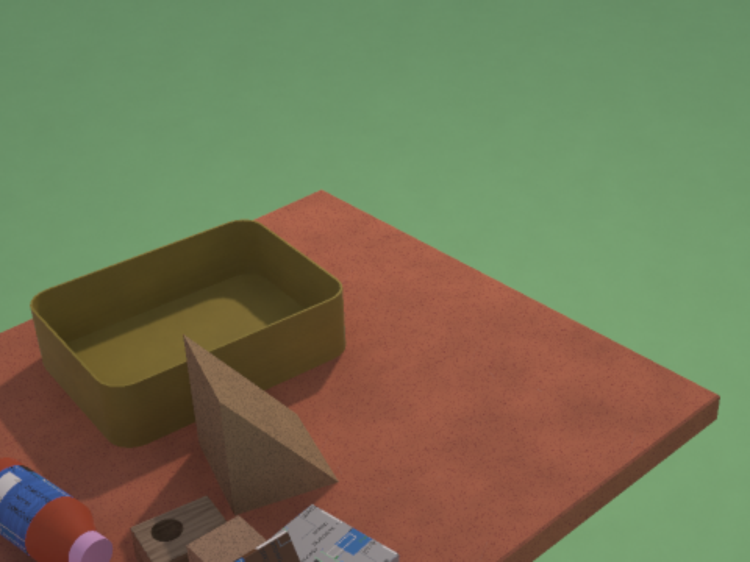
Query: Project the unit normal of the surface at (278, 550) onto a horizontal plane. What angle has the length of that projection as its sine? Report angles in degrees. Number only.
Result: 57
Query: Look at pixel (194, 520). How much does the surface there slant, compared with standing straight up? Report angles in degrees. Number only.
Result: 90
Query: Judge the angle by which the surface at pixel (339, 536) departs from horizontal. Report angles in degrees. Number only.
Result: 0
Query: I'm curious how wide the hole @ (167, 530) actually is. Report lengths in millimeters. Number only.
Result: 24
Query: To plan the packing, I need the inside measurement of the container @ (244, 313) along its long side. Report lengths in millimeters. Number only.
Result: 239
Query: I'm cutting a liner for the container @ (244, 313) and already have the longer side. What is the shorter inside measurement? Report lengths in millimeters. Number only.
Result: 178
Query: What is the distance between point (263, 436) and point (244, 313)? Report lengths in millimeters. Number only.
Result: 282
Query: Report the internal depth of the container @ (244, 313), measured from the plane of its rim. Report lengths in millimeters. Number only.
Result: 63
